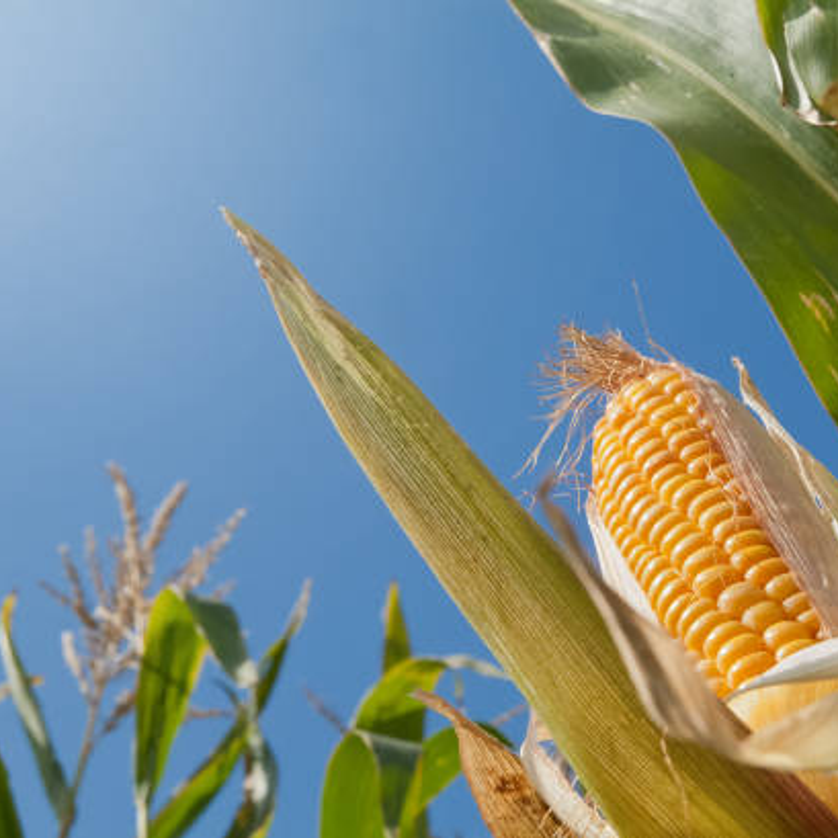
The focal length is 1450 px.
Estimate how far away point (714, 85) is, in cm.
142.3
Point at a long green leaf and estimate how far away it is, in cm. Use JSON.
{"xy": [162, 689], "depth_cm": 180.8}
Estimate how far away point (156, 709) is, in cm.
178.8
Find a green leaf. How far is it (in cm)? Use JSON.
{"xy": [31, 716], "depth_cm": 171.7}
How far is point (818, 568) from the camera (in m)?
0.99
